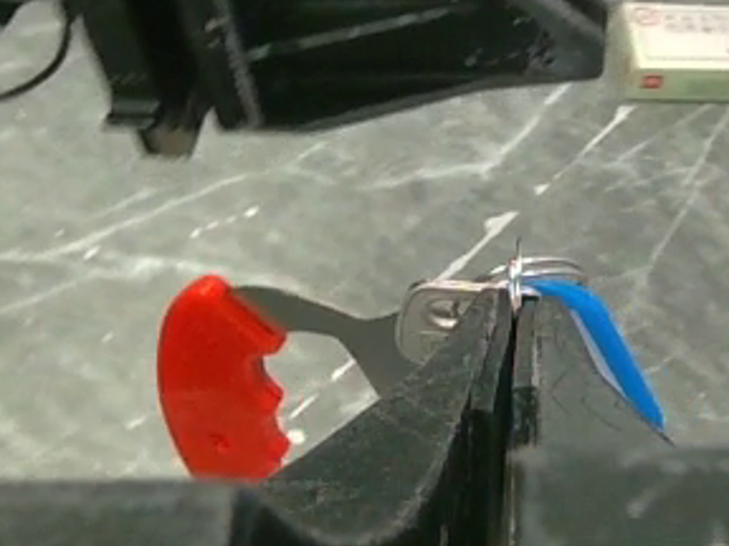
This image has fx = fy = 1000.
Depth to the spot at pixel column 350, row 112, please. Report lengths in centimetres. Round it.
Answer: The estimated depth of the spot at pixel column 350, row 112 from the camera is 22 centimetres.
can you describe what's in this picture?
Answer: a dark gripper is over a gray marbled surface, closed around a shiny metal piece with a blue strip beside it, with a red-handled object to the left and part of a pale box in the top right corner.
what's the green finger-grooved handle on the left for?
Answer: the finger-grooved handle on the left is actually red, not green, and it looks like a grip for holding the metal piece attached to it.
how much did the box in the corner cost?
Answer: can't tell from the photo
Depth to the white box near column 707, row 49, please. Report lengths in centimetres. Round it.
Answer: The distance between the camera and the white box near column 707, row 49 comes out to 59 centimetres.
